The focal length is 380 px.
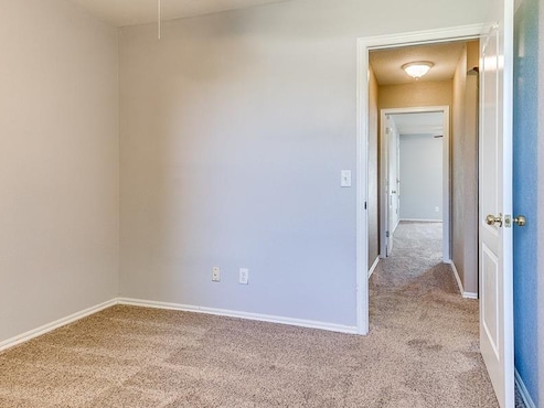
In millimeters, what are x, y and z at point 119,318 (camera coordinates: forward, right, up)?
(2947, -1167, -875)

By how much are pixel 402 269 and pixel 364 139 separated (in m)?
2.50

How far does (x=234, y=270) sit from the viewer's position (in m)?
2.95

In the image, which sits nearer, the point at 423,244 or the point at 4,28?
the point at 4,28

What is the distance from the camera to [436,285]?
12.5 ft

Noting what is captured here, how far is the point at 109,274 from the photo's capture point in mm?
3232

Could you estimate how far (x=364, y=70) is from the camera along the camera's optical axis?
8.31 ft

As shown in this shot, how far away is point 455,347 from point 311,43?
2.24 m

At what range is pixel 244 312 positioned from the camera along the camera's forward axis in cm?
293

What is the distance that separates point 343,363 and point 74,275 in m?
2.08

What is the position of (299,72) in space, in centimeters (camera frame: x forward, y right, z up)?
(270, 20, 95)

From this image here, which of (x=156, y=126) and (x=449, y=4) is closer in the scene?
(x=449, y=4)

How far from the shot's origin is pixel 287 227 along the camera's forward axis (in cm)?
279

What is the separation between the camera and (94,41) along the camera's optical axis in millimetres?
2995

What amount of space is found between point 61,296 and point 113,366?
0.94 meters

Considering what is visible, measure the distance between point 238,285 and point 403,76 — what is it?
3.38 m

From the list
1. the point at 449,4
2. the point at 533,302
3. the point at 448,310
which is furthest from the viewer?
the point at 448,310

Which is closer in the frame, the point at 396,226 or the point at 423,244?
the point at 423,244

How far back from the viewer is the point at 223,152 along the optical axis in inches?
116

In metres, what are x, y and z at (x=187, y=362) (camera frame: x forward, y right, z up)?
(2.21, -0.49, -0.91)

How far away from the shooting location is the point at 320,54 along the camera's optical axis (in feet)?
8.66

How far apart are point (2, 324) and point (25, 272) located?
1.09 feet

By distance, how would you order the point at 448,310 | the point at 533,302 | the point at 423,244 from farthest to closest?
the point at 423,244 > the point at 448,310 > the point at 533,302
